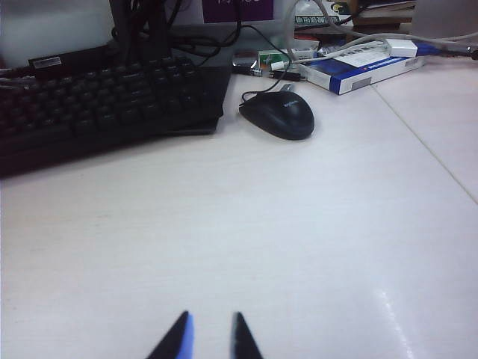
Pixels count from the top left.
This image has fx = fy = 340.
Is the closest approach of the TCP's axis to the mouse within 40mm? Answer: no
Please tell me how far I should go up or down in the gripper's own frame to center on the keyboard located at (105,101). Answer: down 30mm
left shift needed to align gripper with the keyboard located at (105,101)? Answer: yes
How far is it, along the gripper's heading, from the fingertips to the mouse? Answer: roughly 314mm
